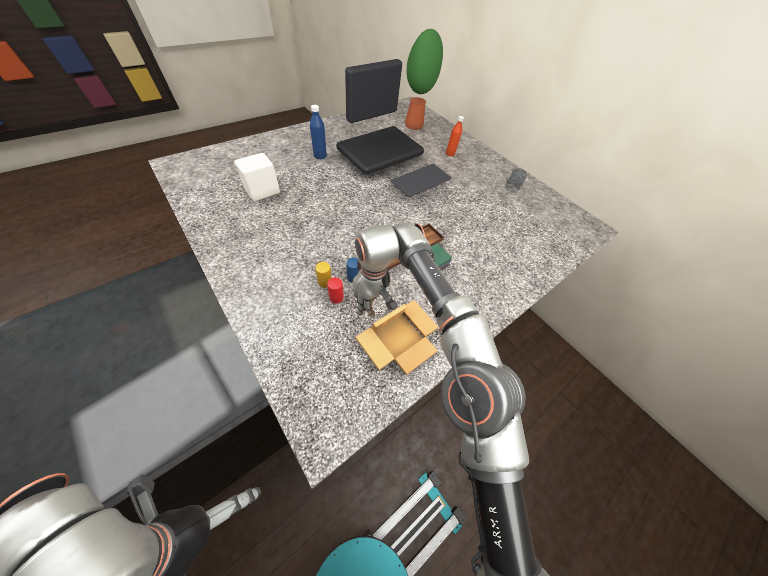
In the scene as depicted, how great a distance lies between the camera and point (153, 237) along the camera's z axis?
92.38 inches

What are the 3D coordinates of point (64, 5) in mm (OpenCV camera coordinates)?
(-2511, -2221, 2142)

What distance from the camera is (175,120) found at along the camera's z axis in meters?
3.11

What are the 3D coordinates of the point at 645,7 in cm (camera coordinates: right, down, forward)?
(106.2, -113.9, 110.7)

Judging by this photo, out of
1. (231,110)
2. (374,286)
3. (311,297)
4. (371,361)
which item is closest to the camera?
(374,286)

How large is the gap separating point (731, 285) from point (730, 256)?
148 mm

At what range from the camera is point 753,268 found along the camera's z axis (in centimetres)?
119.9

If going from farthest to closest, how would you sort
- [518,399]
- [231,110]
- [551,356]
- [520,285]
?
1. [231,110]
2. [551,356]
3. [520,285]
4. [518,399]

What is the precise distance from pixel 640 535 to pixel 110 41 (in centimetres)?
524.5

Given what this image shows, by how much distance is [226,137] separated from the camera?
326.6 cm

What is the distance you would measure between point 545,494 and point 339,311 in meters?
1.69

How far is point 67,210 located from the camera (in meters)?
2.42

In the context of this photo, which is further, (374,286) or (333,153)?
(333,153)

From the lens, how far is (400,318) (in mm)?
953

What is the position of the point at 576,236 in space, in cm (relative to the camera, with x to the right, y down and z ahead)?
(90.7, -24.3, 128.4)

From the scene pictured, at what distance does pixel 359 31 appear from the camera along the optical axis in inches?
94.12

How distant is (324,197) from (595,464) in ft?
7.35

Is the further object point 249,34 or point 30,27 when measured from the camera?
point 249,34

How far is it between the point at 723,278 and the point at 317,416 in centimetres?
190.9

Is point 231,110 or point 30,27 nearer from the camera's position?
point 30,27

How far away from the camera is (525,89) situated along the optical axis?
1.58m

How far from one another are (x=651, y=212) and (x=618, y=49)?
0.77m

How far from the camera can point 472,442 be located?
0.38m
